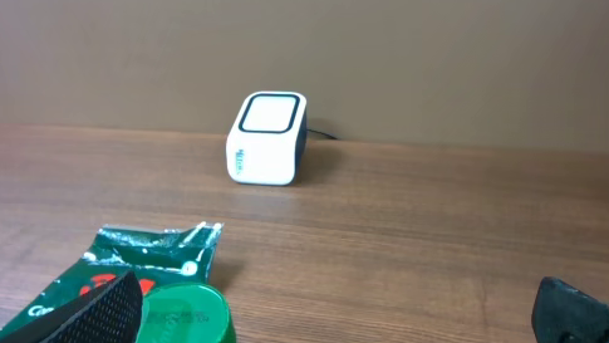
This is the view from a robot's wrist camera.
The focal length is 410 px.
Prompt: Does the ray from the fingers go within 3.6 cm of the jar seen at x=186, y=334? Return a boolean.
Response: False

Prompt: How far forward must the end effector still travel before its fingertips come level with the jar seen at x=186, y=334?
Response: Looking down the gripper's axis, the fingertips are behind the jar seen at x=186, y=334 by 44 mm.

